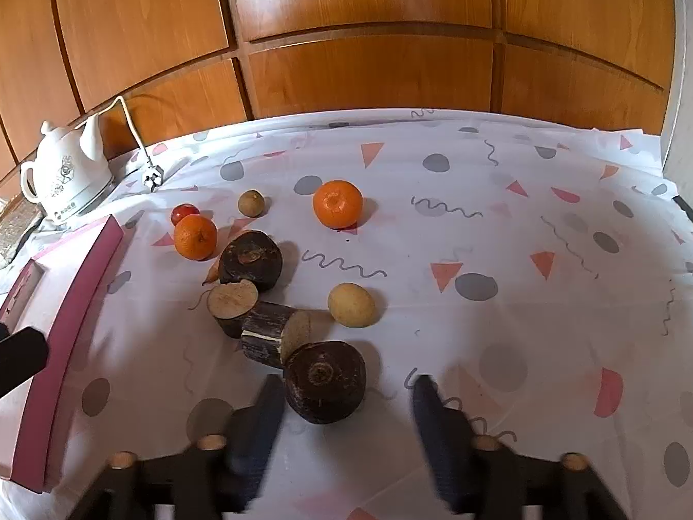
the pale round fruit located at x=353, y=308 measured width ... 28 millimeters
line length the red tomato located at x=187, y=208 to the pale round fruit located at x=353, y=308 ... 211 millimeters
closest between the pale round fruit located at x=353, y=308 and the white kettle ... the pale round fruit
